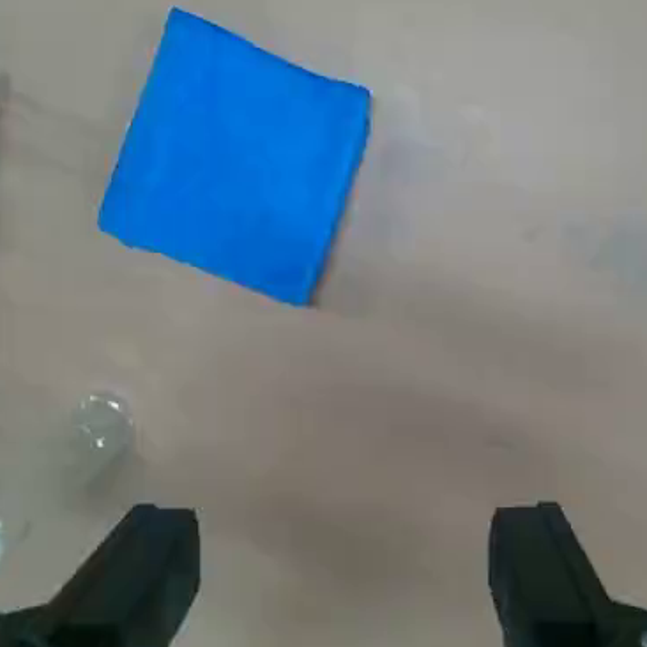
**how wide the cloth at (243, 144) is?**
roughly 17.8 cm

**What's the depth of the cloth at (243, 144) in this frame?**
roughly 54.2 cm

